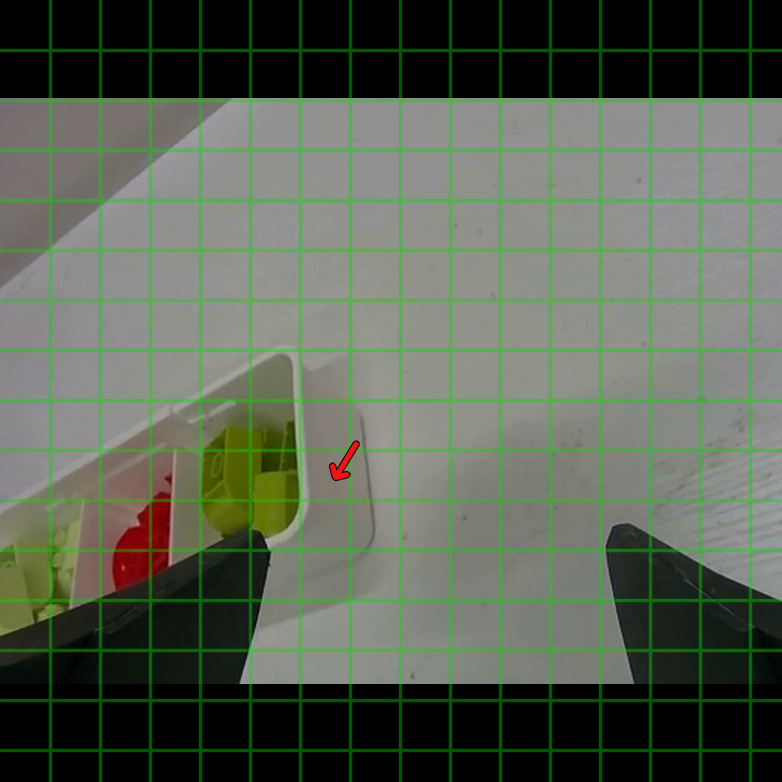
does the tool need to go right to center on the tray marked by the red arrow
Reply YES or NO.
NO

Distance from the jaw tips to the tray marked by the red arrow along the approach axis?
~0.089 m

